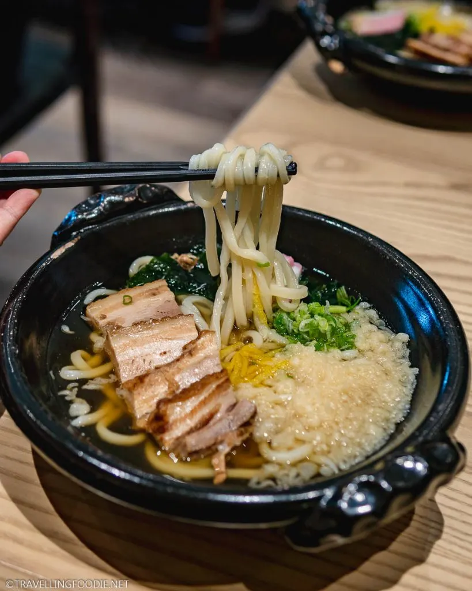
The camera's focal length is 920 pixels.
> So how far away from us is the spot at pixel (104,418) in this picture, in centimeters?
About 50.6 cm from the camera.
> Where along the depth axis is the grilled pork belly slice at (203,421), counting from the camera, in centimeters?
Roughly 49.4 cm.
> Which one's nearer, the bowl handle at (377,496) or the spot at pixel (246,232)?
The nearer one is the bowl handle at (377,496).
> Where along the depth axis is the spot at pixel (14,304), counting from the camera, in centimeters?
Roughly 50.4 cm from the viewpoint.
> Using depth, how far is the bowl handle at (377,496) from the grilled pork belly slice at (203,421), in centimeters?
Close to 11.0 cm.
